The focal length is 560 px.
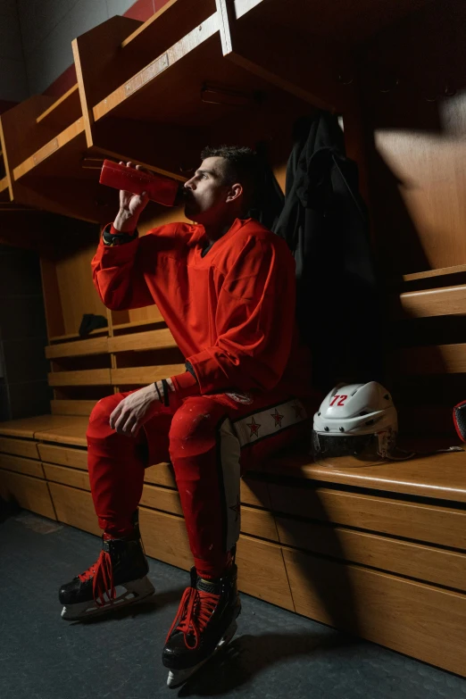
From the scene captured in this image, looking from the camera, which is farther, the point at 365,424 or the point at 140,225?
the point at 140,225

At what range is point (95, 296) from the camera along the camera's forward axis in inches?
136

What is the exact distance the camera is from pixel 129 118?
233 centimetres

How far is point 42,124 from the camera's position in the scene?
122 inches

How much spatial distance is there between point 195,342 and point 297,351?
1.09 ft

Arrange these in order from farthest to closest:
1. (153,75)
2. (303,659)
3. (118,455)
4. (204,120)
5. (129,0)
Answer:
(129,0) > (204,120) > (153,75) > (118,455) > (303,659)

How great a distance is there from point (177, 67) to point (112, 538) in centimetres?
157

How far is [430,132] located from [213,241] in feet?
2.52

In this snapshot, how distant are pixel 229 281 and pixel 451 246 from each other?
0.73 m

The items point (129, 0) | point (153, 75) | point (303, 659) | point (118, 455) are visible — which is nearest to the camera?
point (303, 659)

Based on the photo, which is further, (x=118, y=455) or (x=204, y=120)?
(x=204, y=120)

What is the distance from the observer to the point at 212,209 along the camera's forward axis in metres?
1.79

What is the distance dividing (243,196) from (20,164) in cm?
167

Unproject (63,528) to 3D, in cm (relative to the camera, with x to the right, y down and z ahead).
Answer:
(-79, 84, 262)

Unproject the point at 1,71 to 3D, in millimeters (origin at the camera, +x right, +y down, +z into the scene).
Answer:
(-1633, -1957, 3938)

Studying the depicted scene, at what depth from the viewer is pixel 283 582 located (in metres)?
1.57

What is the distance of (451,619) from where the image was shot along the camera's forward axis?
1.19 meters

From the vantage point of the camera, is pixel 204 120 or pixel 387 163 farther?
pixel 204 120

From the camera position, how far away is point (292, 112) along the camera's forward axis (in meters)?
2.17

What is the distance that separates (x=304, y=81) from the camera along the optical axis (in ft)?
5.82

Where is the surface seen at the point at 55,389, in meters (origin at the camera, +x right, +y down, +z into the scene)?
(-1.18, 0.27, 3.74)

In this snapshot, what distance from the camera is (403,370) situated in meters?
1.77

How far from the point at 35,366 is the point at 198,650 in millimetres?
2855
